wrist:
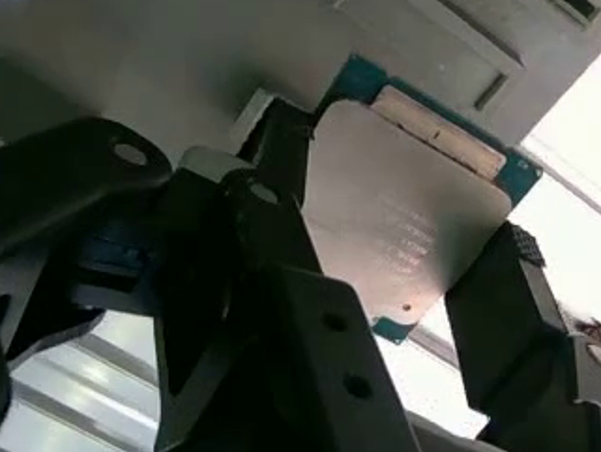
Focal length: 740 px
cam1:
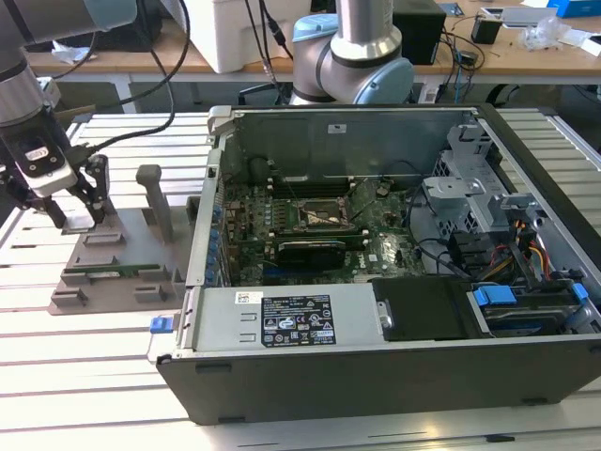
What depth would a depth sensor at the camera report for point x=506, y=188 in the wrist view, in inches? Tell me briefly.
Close to 6 inches.
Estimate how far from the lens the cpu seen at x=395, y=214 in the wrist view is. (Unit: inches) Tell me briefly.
6 inches.
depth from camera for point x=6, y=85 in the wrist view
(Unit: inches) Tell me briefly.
About 9 inches.
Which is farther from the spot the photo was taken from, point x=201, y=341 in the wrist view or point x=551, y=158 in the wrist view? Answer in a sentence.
Point x=551, y=158 in the wrist view is further.
